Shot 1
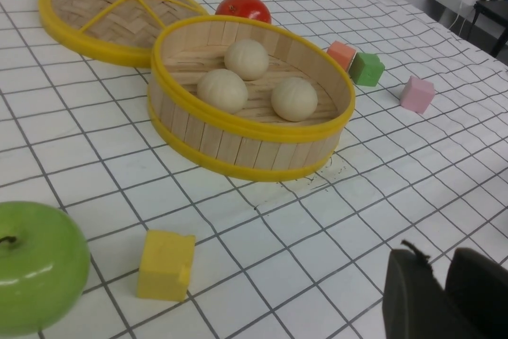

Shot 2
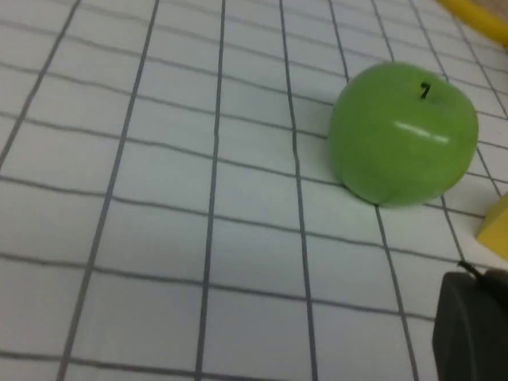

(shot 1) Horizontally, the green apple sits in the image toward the left.
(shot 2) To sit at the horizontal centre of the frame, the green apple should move left.
